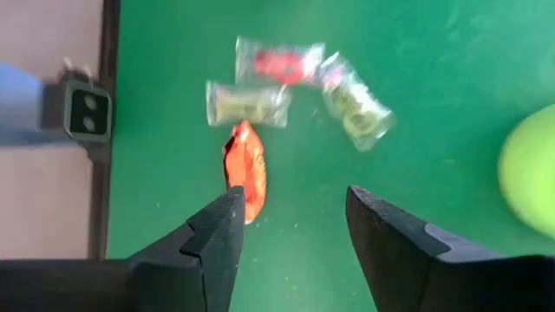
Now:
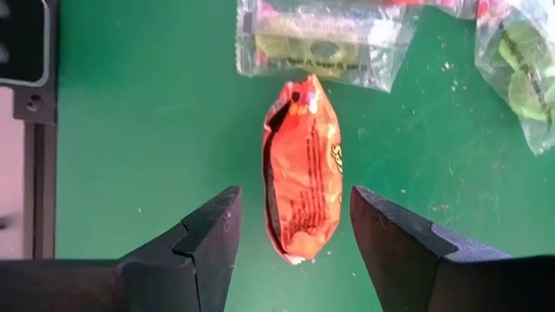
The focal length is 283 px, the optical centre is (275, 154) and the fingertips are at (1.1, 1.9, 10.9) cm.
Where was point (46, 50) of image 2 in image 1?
[108, 120]
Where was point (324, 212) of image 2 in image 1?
[256, 191]
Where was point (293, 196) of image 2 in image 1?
[240, 185]
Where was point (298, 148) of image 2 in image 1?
[239, 159]
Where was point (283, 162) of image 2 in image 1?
[232, 168]
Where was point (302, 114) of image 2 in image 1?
[240, 141]
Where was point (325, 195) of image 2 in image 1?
[255, 182]
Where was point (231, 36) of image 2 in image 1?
[204, 107]
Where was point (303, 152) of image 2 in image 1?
[241, 161]
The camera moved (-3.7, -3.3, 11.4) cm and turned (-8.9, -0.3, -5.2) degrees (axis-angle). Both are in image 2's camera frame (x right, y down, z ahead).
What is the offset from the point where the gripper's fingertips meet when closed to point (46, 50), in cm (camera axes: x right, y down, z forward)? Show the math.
Match in image 1: (108, 120)
Lens distortion: small
Without the rotation = (108, 120) rotated by (8.9, 0.3, 5.2) degrees = (110, 59)
Parallax in x = 110 - 46 = 64 px
Pixels from centre = 110 - 275 = -165 px
Depth = (focal length * move right - pixels from centre * move ahead) / parallax = (283 * (-3.7) - (-165) * 11.4) / 64 = (-1047.1 - (-1881)) / 64 = 833.9 / 64 = 13.0 cm
Right of the camera ≈ -10.7 cm
Down from the camera ≈ -4.8 cm
Offset = (right, down, depth) - fingertips = (-10.7, -4.8, 13.0) - (1.1, 1.9, 10.9) = (-11.8, -6.7, 2.1) cm
If I closed now, would that point be between the fingertips? no
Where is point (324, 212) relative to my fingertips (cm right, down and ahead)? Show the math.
Match in image 1: (256, 191)
Lens distortion: small
Without the rotation = (256, 191) rotated by (8.9, 0.3, 5.2) degrees = (256, 145)
Parallax in x = 256 - 324 = -68 px
Pixels from centre = 256 - 275 = -19 px
Depth = (focal length * move right - pixels from centre * move ahead) / parallax = (283 * (-3.7) - (-19) * 11.4) / (-68) = (-1047.1 - (-216.6)) / (-68) = -830.5 / (-68) = 12.2 cm
Right of the camera = (x - centre x) * depth / focal length = (324 - 275) * 12.2 / 283 = 2.1 cm
Down from the camera = (y - centre y) * depth / focal length = (212 - 154) * 12.2 / 283 = 2.5 cm
Offset = (right, down, depth) - fingertips = (2.1, 2.5, 12.2) - (1.1, 1.9, 10.9) = (1.0, 0.6, 1.3) cm
If I closed now, would that point be between the fingertips? maybe
